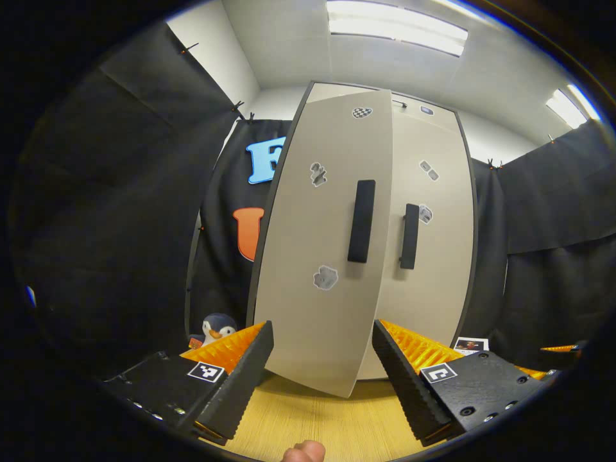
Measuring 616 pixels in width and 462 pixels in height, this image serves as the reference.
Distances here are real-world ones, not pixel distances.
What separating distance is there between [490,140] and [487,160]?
2.949 ft

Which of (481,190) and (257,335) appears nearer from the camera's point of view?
(257,335)

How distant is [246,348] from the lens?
0.103 meters

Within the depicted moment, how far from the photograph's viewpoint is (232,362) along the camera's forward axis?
8.6cm

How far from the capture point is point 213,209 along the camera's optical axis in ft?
3.319

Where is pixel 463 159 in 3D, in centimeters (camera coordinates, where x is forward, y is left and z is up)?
(40.6, -41.4, 22.6)

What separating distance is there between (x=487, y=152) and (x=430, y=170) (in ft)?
5.926

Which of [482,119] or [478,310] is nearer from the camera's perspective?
[478,310]

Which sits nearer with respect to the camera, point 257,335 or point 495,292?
point 257,335

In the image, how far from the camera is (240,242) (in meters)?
0.990

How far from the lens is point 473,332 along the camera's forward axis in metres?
0.744

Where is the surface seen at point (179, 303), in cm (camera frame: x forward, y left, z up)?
(82.9, 66.3, -40.7)

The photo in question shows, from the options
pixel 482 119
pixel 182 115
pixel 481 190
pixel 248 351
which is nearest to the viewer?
pixel 248 351

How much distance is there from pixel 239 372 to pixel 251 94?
2.499m

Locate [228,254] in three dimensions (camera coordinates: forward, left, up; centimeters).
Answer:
(98.8, 41.1, -13.3)

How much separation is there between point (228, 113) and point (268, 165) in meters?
0.459

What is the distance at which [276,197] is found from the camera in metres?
0.429

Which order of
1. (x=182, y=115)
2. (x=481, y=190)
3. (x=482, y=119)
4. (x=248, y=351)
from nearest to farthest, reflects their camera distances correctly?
(x=248, y=351) → (x=182, y=115) → (x=481, y=190) → (x=482, y=119)

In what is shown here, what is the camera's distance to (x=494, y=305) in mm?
748

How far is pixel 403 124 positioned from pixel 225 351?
0.603m

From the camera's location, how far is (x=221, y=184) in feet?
3.397

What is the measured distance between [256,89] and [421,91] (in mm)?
1834

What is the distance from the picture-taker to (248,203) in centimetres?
103.4
